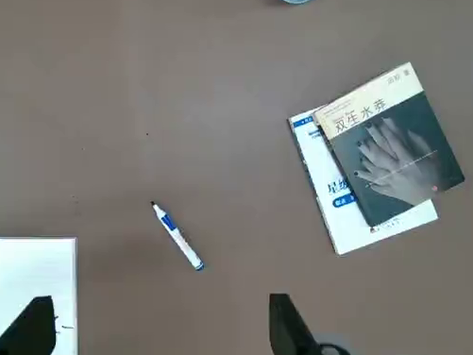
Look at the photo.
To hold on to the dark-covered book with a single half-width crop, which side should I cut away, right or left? left
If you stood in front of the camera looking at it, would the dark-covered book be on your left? yes
